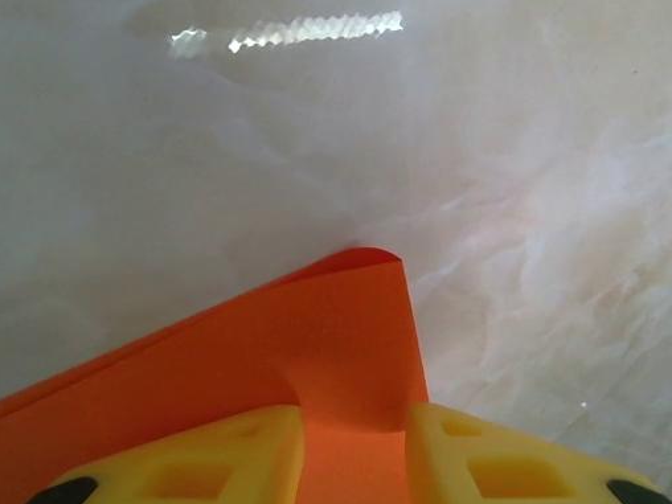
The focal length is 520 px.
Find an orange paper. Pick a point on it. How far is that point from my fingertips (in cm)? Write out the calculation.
Where the fingertips would meet: at (350, 426), depth ≈ 9.4 cm
Orange paper: at (320, 340), depth ≈ 8.7 cm
Forward = object depth − fingertip depth = 8.7 − 9.4 = -0.7 cm
Right of the fingertips ≈ -0.5 cm
Down from the fingertips ≈ -1.7 cm
Distance = √(forward² + right² + down²) = √((-0.7)² + (-0.5)² + (-1.7)²) = 1.9 cm
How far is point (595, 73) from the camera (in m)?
0.094
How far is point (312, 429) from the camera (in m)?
0.094
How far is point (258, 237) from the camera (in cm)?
7.4
